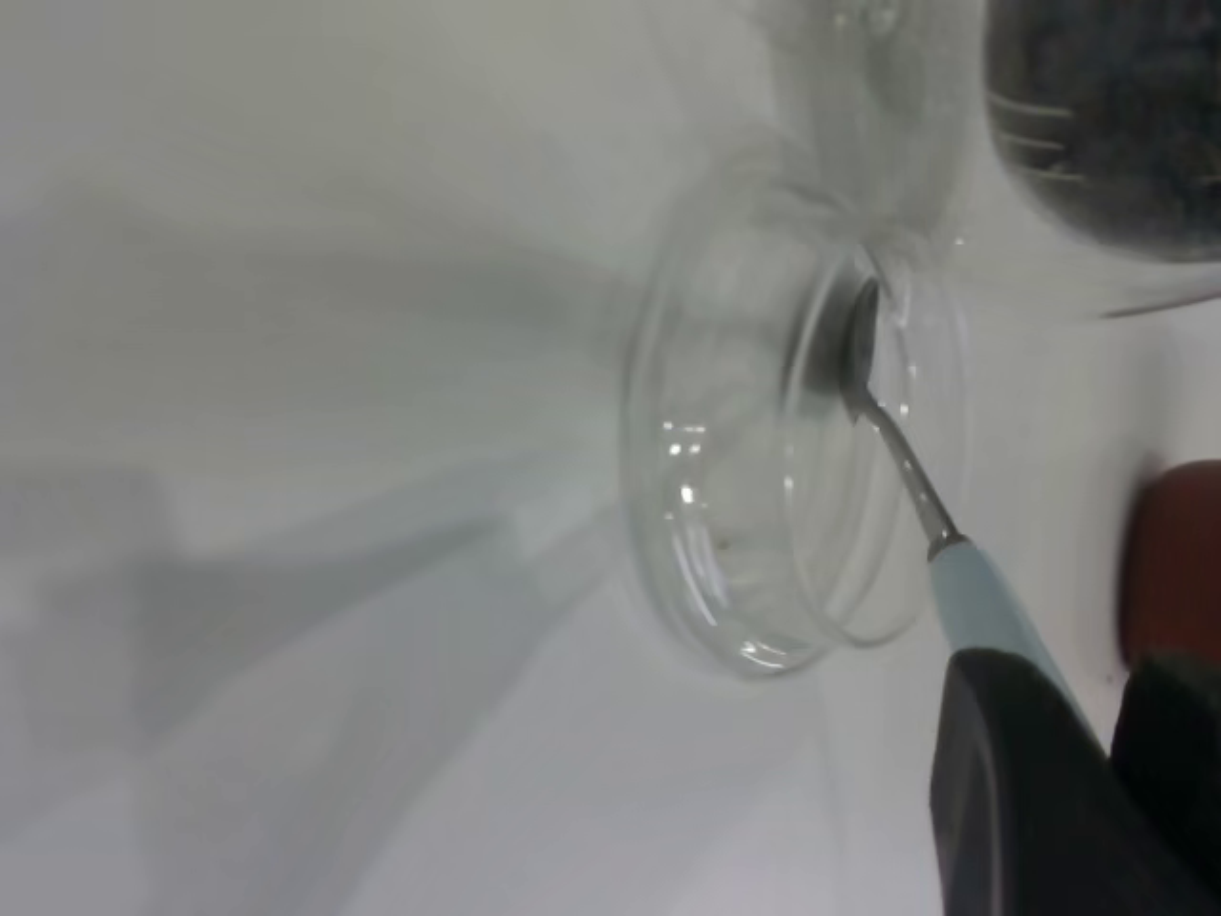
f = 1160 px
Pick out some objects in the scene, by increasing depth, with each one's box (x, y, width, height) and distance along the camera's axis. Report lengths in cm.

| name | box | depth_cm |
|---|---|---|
| clear glass bowl | [622, 158, 343, 516] | 21.7 |
| reddish brown object | [1120, 460, 101, 206] | 41.3 |

